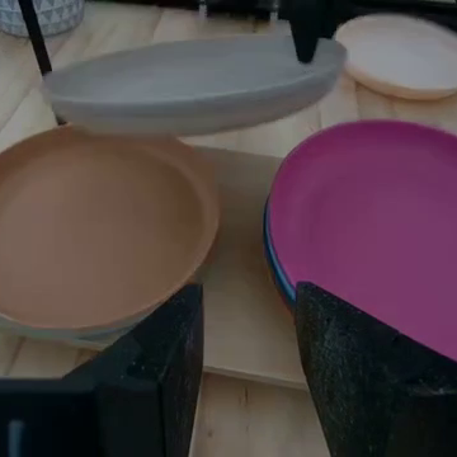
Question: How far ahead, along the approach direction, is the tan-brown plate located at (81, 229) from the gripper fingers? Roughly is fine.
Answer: 19 centimetres

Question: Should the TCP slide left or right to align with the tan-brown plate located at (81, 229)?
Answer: left

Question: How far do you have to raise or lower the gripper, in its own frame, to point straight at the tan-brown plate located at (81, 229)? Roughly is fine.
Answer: 5 centimetres down

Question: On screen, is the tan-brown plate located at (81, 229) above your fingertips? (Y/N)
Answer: Y

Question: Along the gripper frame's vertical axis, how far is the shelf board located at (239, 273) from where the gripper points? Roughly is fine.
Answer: 7 centimetres down

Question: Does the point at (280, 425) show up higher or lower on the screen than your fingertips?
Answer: lower

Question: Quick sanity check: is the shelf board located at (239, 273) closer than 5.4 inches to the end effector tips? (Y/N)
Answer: N

